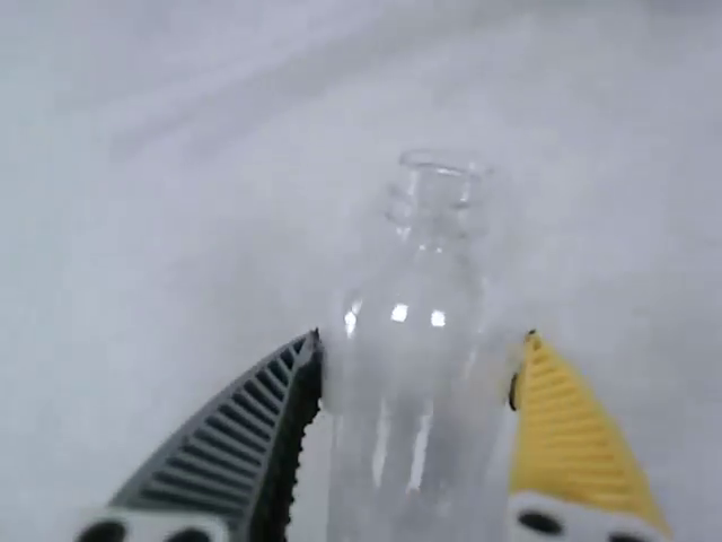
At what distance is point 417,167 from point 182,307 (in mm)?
86

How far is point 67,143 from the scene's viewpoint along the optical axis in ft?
0.47

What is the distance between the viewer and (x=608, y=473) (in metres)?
0.09

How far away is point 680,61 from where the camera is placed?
10.2cm

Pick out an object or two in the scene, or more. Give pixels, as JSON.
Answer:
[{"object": "uncapped clear bottle", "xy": [413, 374]}]

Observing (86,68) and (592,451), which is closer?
(592,451)

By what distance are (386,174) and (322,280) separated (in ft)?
0.12

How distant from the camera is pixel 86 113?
137mm

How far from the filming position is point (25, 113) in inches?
5.55

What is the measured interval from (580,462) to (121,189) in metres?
0.13

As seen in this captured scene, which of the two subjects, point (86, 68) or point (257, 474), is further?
point (86, 68)

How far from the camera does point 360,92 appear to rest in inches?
4.66

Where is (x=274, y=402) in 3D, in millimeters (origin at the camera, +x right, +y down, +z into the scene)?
(-18, 26, 103)

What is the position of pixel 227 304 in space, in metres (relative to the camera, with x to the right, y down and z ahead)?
(-0.041, 0.010, 0.153)

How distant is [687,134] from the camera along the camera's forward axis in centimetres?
10.7

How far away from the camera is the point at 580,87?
10.8 centimetres

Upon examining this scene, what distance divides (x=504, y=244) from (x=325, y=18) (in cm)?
6.7

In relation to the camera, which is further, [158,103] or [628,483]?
[158,103]
